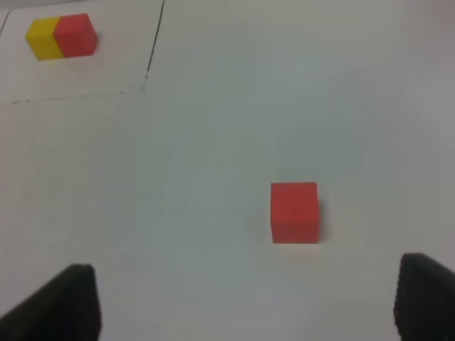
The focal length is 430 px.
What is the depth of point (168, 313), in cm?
36.2
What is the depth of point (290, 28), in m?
0.588
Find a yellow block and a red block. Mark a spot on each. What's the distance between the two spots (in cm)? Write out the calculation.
Yellow block: pixel (41, 42), depth ≈ 58.0 cm
Red block: pixel (294, 205), depth ≈ 37.1 cm
Gap across the image ≈ 36.5 cm
Depth gap = 58.0 − 37.1 = 20.9 cm
Distance = √(gap across the image² + depth gap²) = √(36.5² + 20.9²) = 42.1 cm
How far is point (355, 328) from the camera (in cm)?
33.8
